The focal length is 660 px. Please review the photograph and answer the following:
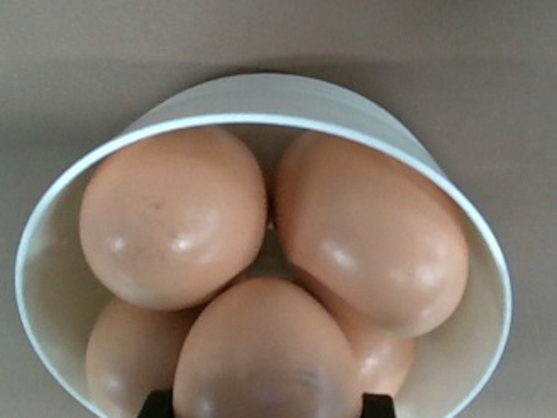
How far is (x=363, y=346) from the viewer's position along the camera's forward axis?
16.4cm

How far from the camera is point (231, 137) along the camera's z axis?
0.520 feet

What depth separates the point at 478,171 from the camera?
0.613 ft

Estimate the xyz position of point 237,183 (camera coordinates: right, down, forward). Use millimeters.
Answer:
(-9, -6, 150)

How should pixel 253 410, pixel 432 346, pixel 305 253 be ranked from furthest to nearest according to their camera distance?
pixel 432 346 → pixel 305 253 → pixel 253 410

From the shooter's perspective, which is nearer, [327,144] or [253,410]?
[253,410]

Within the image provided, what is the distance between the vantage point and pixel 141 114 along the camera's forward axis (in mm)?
183

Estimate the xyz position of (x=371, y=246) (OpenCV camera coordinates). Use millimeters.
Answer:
(21, 8, 145)

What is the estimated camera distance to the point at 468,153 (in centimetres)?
18.4

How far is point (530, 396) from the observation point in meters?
0.246

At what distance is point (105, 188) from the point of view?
5.65 inches

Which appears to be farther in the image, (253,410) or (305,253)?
(305,253)

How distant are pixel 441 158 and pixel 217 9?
74 mm

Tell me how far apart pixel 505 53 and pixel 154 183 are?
9.5 cm

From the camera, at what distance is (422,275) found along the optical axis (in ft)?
0.476

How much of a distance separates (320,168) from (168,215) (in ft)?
0.121

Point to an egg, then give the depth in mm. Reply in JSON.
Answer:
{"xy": [266, 396], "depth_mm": 134}

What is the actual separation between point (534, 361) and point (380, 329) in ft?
0.351
